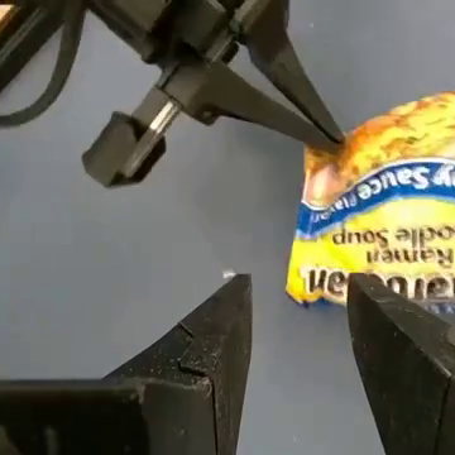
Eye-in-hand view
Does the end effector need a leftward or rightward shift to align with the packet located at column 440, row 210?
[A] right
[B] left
[A]
